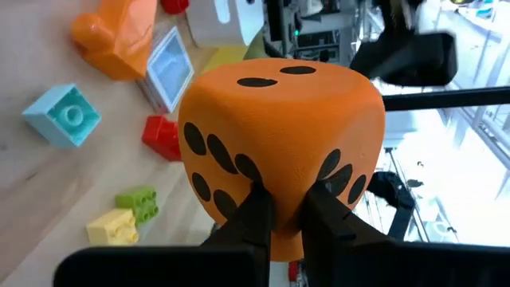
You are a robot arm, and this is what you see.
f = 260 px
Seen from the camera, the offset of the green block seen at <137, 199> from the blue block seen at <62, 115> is 0.018 metres to the right, 0.070 metres down and 0.069 metres forward.
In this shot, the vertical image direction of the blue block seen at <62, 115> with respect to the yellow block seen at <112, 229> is up.
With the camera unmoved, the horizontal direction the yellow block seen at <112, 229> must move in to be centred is right.
